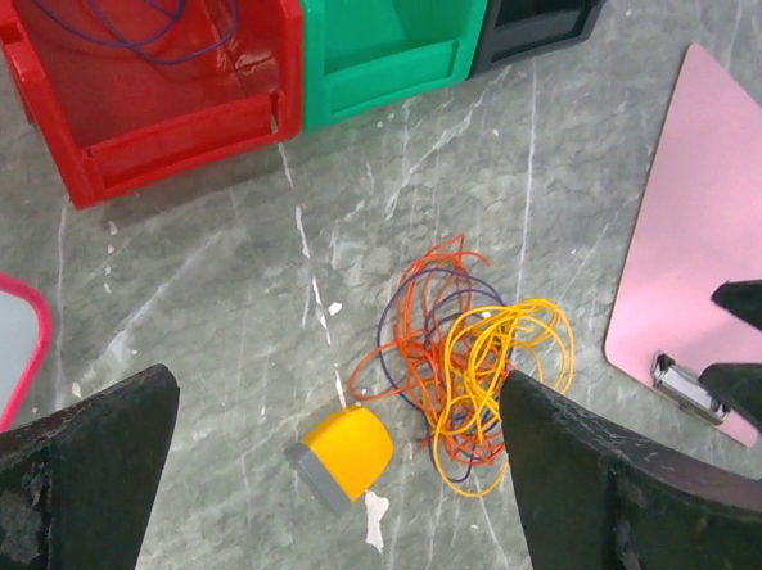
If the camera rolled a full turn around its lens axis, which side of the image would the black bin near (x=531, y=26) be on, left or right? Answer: Right
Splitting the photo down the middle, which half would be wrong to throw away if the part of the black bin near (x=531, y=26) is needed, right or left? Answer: Right
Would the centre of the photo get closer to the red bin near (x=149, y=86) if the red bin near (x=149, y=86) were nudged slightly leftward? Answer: No
